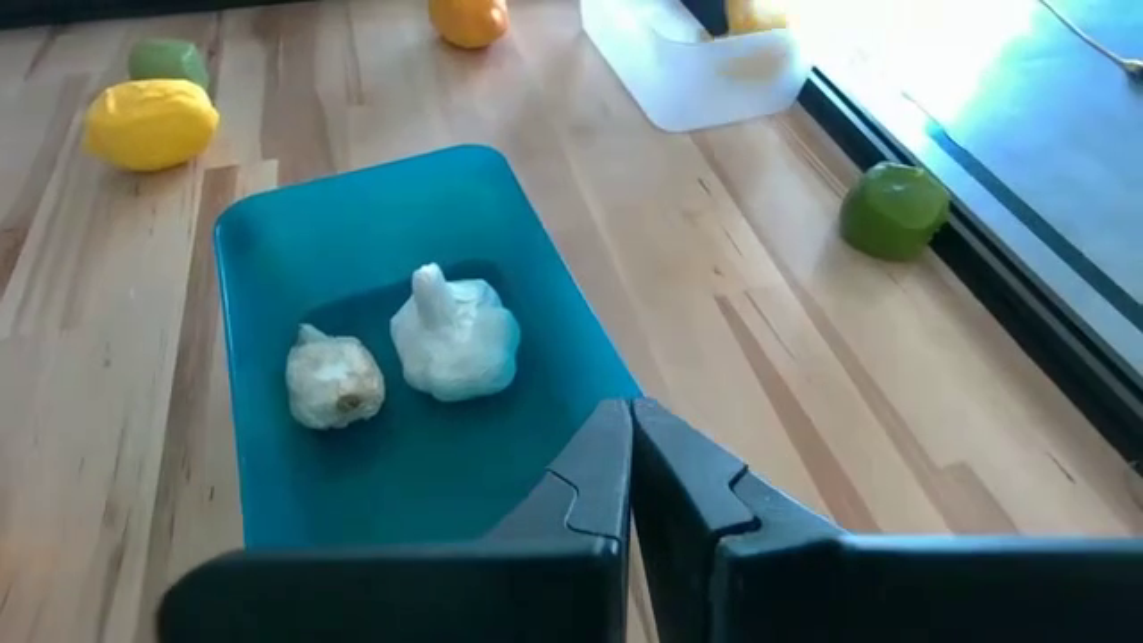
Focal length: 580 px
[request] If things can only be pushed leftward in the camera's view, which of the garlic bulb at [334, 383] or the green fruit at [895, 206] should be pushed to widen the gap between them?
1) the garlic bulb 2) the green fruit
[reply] 1) the garlic bulb
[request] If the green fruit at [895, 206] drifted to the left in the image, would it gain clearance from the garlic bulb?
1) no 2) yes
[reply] 1) no
